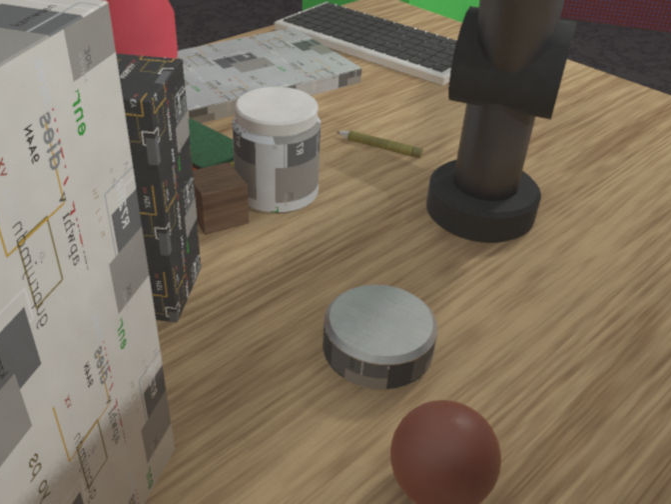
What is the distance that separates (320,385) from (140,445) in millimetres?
150

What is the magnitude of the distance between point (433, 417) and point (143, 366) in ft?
0.558

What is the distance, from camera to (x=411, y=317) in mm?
522

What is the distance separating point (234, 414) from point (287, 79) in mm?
519

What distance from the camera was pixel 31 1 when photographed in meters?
0.275

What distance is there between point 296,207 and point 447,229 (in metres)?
0.147

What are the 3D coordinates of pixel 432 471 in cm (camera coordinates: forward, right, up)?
(39.7, 5.5, -12.4)

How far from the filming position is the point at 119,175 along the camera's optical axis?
31.7 cm

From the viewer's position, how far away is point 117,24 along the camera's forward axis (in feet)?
1.793

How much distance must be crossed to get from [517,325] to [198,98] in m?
0.473

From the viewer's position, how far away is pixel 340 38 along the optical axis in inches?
39.95

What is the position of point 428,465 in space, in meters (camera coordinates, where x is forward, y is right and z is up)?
(0.398, 0.053, -0.121)

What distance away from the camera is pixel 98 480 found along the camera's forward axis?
0.358 m

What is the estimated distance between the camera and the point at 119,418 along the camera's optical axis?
1.207 ft

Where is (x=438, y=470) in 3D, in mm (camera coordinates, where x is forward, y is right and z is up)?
(396, 58, -123)

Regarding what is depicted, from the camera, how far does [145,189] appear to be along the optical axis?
1.568 feet

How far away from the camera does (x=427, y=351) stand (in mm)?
503
